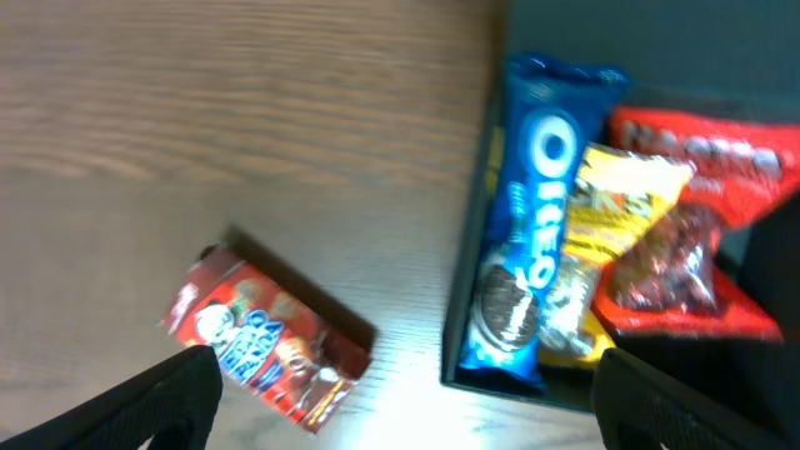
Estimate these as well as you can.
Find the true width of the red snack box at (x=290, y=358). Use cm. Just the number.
7.1
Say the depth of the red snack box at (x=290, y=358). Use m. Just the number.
0.280
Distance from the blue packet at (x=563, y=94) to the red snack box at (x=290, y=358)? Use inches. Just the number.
9.3
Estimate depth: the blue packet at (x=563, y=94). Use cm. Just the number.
20.1
